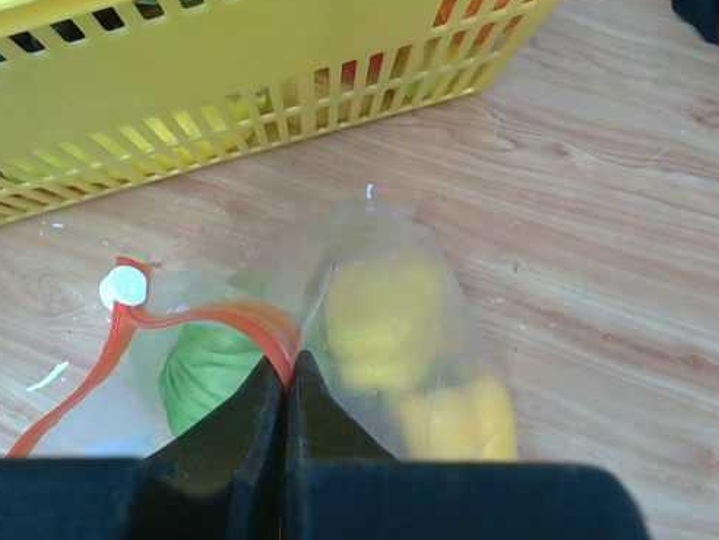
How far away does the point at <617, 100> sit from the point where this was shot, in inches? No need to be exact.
16 inches
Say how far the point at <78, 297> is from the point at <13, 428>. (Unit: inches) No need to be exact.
4 inches
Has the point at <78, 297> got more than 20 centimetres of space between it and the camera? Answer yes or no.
yes
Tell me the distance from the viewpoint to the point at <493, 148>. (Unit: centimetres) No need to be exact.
40 centimetres
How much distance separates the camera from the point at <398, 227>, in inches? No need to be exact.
15 inches
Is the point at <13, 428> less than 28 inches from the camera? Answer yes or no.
yes
